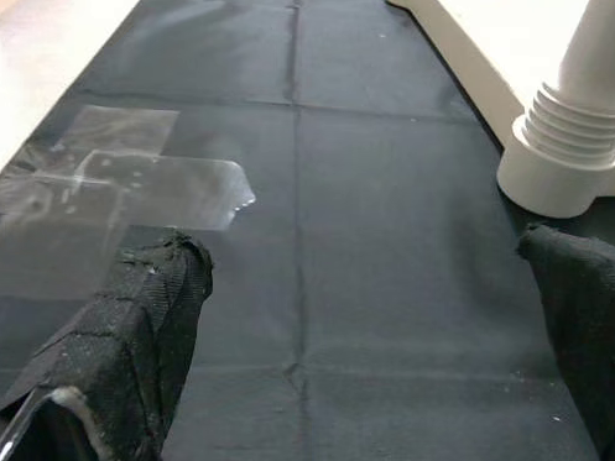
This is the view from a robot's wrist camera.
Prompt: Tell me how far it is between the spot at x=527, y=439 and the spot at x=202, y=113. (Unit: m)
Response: about 0.235 m

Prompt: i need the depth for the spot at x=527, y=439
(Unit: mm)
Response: about 161 mm

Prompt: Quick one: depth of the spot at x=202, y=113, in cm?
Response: about 29.8 cm

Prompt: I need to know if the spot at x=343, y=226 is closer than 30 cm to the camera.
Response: yes

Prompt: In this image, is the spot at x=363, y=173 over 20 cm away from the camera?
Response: yes

